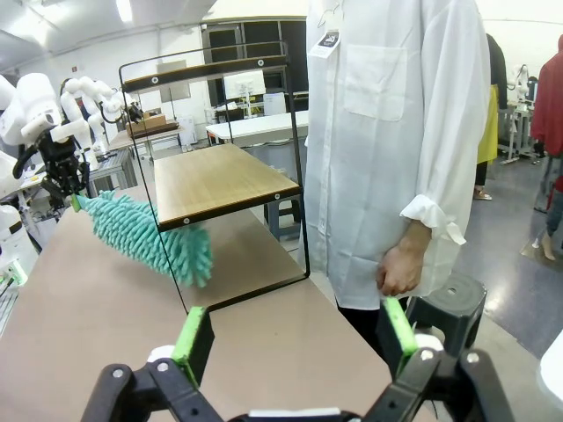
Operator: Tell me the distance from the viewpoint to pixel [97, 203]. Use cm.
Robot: The depth is 52.7 cm.
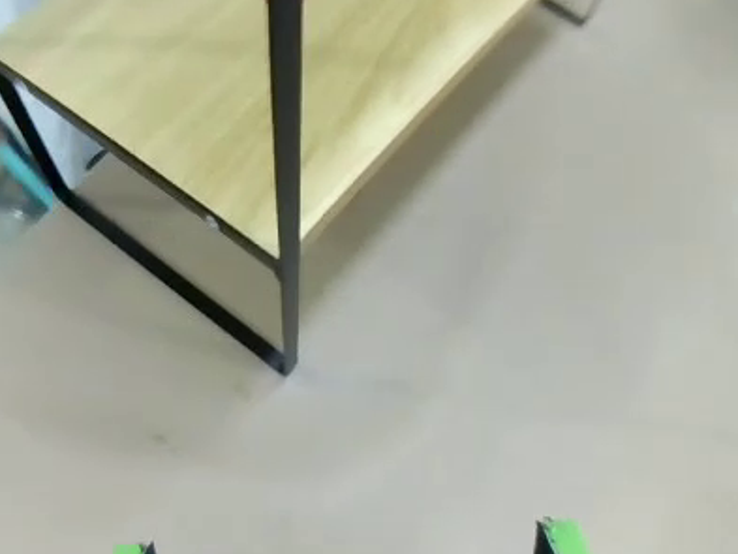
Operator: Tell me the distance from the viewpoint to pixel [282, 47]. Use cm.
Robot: The depth is 15.3 cm.
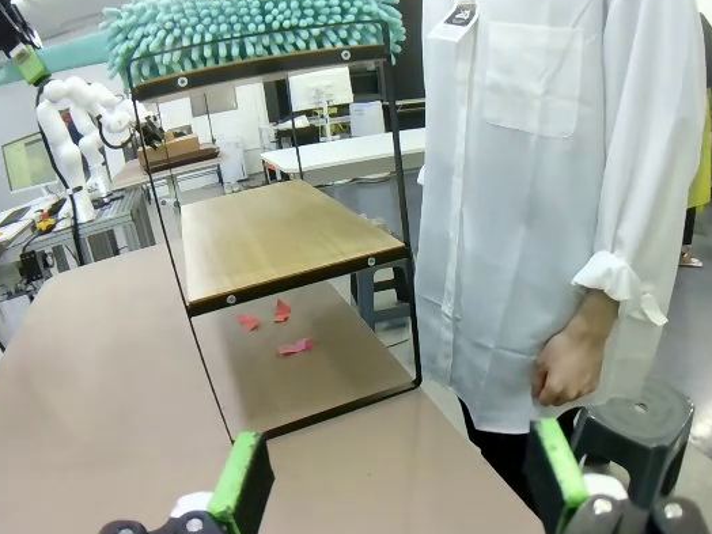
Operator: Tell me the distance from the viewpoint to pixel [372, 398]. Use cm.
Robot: The depth is 49.7 cm.
